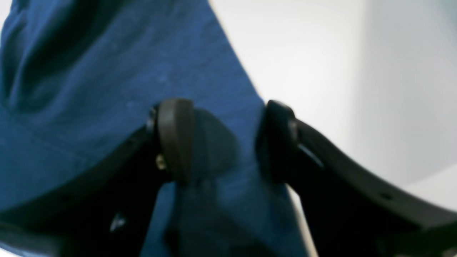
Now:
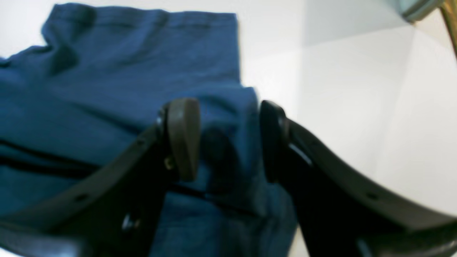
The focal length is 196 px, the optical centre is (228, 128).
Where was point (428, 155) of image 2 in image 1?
out of view
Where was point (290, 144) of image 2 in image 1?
on the gripper
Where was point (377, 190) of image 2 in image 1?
on the gripper
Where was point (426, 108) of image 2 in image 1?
out of view
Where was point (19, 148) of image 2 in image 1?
out of view
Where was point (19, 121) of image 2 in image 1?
out of view
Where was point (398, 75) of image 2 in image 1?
out of view
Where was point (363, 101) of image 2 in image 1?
out of view
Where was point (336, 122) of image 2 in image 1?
out of view
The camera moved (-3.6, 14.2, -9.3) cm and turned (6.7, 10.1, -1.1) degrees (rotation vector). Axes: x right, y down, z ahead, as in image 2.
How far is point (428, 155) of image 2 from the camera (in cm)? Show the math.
Same point in image 1: out of view, so can't triangulate
Depth by eye ~ 19.7 cm
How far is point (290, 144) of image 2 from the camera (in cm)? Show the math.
Same point in image 1: it moves with the camera, so can't triangulate
Depth by eye ~ 8.3 cm
